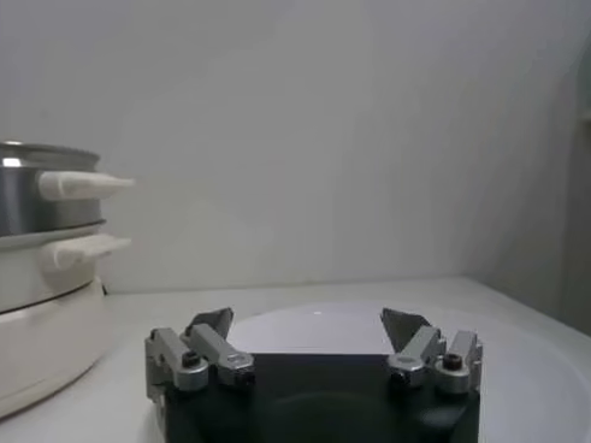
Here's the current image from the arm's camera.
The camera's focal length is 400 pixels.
(1) What is the depth value of the spot at [264, 222] in cm?
Solution: 70.3
(2) From this vantage point, how far off is the spot at [561, 142] in cm?
Solution: 70.5
(3) the depth at the spot at [53, 264] in cm?
Solution: 32.8
(4) Could you work out the distance between the spot at [561, 142] and the spot at [46, 210] in cm?
Solution: 79.3
